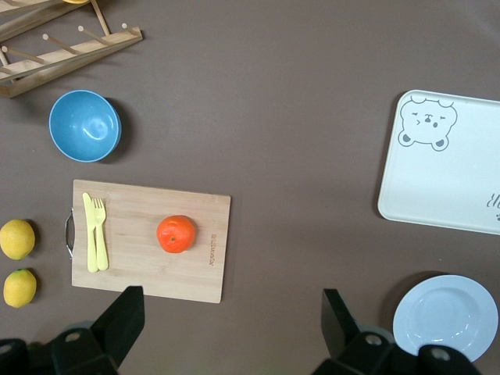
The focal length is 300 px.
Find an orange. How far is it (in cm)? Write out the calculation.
Location: (176, 230)
Opposite edges: (159, 240), (194, 226)
Span in the image = √((194 − 159)² + (240 − 226)²) = 38 px
Real span ≈ 7.3 cm
Distance from the camera = focal length × real span ÷ span in the image = 300 × 7.3 ÷ 38 = 57.6 cm
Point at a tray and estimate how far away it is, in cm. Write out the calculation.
Location: (441, 176)
Opposite edges: (437, 226), (455, 95)
Span in the image = √((455 − 437)² + (226 − 95)²) = 132 px
Real span ≈ 26.9 cm
Distance from the camera = focal length × real span ÷ span in the image = 300 × 26.9 ÷ 132 = 61.1 cm
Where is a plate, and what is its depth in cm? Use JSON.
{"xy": [450, 312], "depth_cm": 66.3}
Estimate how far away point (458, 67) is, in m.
0.594
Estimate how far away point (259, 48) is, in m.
0.596
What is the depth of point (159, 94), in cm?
61.2
